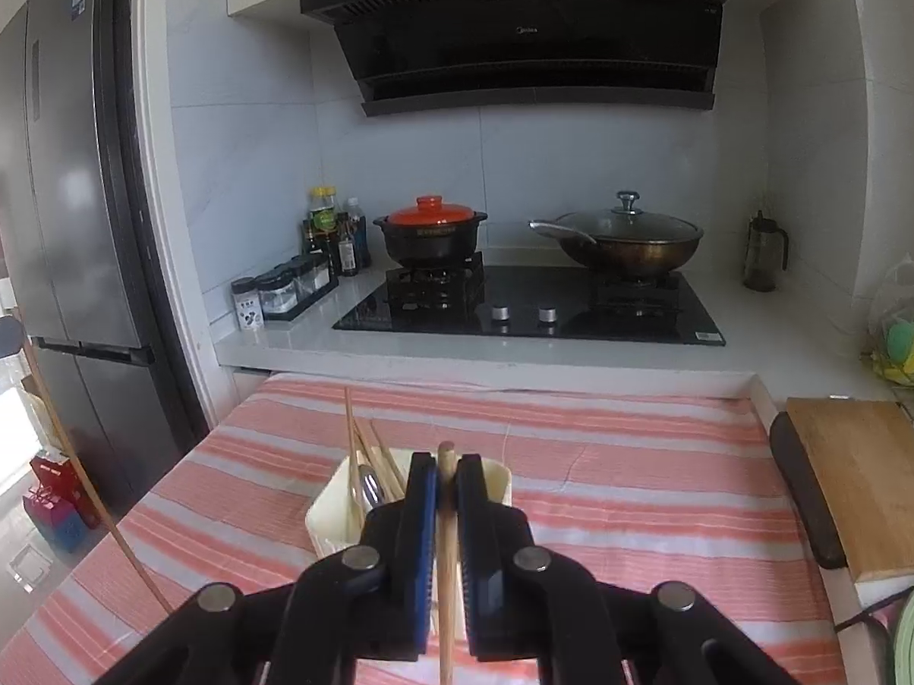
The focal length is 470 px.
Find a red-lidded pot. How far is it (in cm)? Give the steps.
Location: (432, 233)
Edge pixels: (384, 239), (480, 222)
Size in the image = √((480 - 384)² + (239 - 222)²) = 97 px
Actual size ≈ 21.0 cm
Distance = focal length × actual size / size in the image = 470 × 21.0 / 97 = 101.8 cm
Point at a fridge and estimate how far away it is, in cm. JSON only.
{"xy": [73, 260], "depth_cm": 88.2}
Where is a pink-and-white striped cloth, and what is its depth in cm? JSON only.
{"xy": [650, 489], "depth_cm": 51.1}
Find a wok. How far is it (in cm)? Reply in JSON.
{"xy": [625, 240], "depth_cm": 77.3}
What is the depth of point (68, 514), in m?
1.253
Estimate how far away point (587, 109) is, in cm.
103.4
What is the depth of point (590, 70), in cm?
91.3
